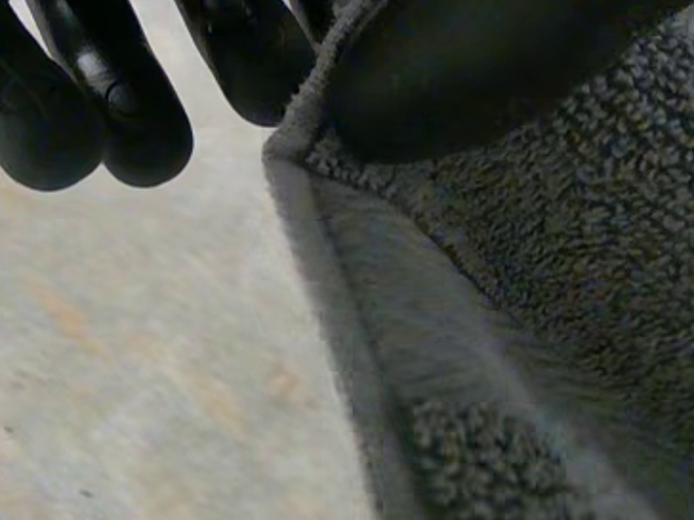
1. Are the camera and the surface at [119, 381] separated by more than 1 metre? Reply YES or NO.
NO
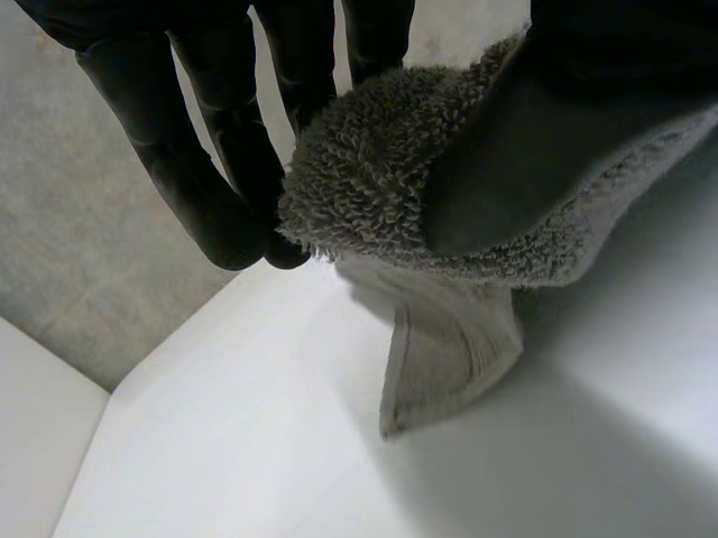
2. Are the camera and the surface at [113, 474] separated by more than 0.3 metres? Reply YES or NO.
YES
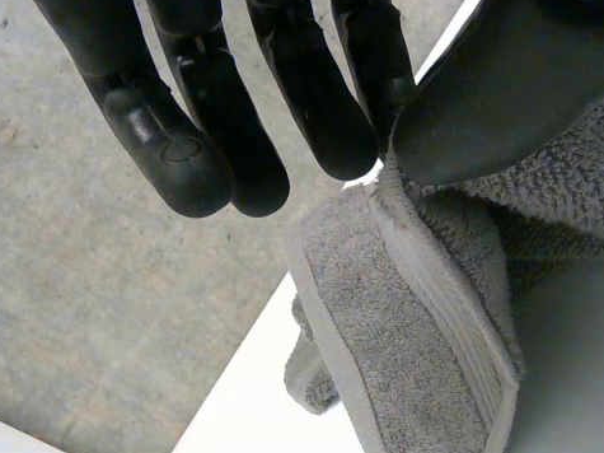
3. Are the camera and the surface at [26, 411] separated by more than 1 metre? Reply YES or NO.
NO
